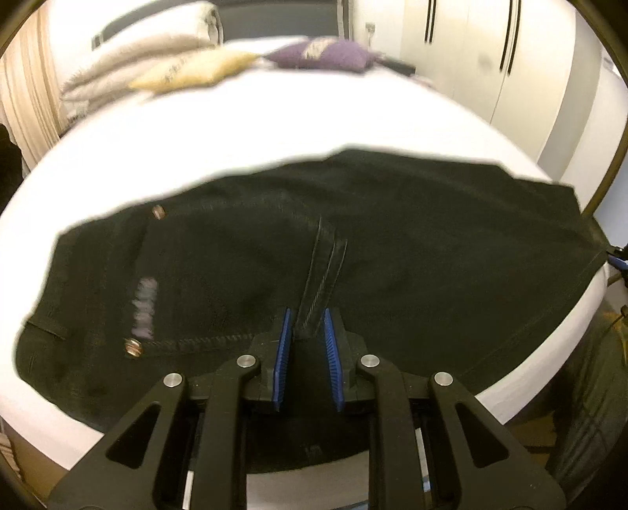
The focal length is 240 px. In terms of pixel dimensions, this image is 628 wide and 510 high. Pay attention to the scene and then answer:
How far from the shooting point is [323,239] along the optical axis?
0.524 ft

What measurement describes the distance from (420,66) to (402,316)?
273.7 centimetres

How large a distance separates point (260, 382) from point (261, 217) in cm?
11.9

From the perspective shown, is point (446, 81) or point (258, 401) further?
point (446, 81)

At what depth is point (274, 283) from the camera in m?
0.141

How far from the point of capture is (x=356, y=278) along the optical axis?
148mm

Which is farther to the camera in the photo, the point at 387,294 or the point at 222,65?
the point at 222,65

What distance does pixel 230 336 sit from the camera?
0.394 ft

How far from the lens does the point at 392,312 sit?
0.441 ft

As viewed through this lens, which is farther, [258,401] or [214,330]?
[214,330]

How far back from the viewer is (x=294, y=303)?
135mm

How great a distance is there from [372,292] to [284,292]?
52mm

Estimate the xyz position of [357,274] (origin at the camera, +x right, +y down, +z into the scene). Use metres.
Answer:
(0.033, 0.010, 0.150)

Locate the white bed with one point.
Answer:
(274, 129)

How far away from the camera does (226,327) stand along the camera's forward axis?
0.122m

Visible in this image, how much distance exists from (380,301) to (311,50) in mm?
1019

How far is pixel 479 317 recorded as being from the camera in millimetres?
129

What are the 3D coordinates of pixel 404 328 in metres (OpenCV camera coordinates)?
(0.057, 0.041, 0.128)
